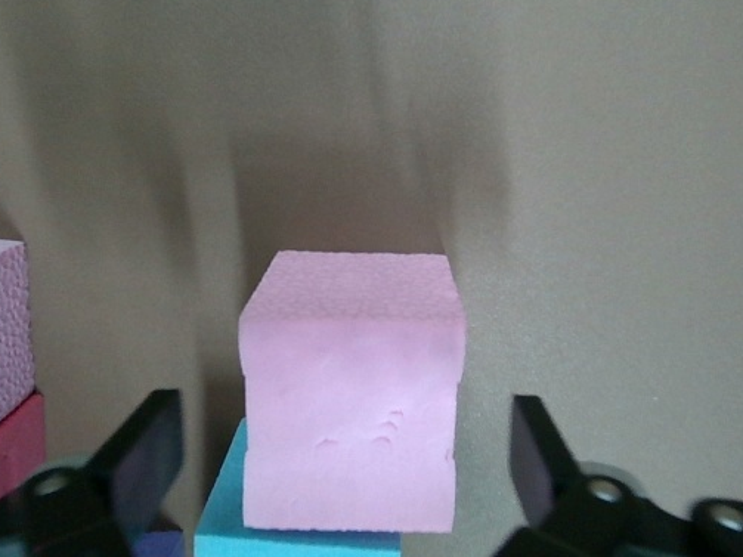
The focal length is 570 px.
### The gripper tips — how far from the pink end block located at (350,409), in millimetres? Tell me briefly.
About 23 mm from the pink end block located at (350,409).

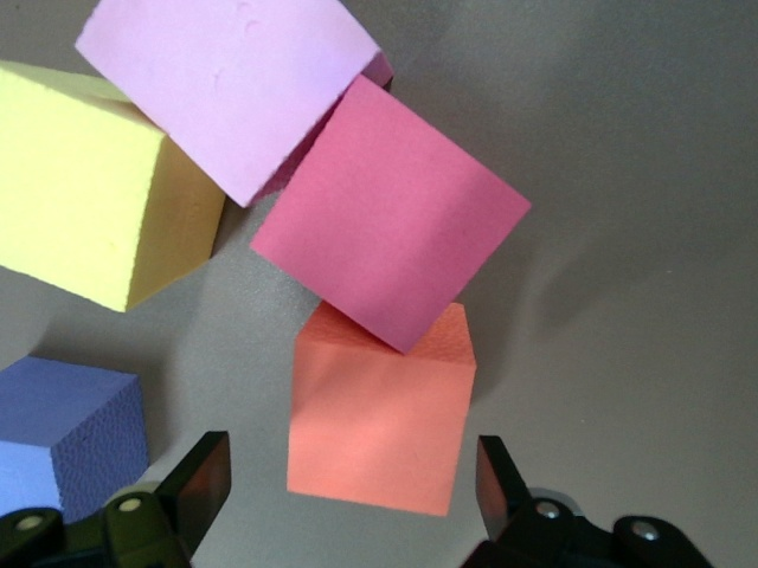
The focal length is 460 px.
### The gripper tips — how far from the orange block located at (379,426), in millimetres? Tell me briefly.
About 20 mm from the orange block located at (379,426).

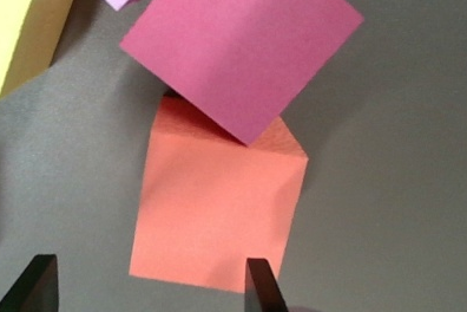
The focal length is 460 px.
### The gripper tips — how far from the orange block located at (214,206), in millimetres? Tell me briefly.
About 39 mm from the orange block located at (214,206).

